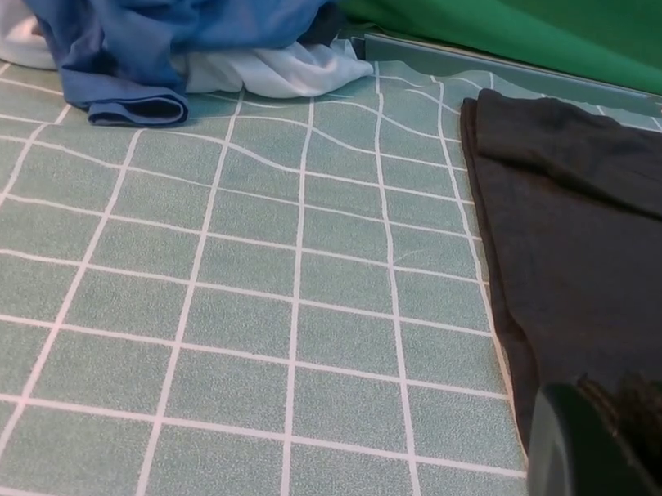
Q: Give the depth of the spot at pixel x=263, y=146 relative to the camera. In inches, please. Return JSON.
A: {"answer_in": 17.4}
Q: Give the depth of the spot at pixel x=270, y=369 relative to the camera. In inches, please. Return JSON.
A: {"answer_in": 11.9}
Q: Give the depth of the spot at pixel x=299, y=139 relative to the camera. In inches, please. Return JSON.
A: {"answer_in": 18.0}
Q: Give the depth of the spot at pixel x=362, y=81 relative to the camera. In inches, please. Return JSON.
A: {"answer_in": 21.5}
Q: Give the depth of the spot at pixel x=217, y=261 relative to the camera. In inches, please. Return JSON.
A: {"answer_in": 13.8}
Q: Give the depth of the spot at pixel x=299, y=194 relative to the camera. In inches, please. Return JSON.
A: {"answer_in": 16.2}
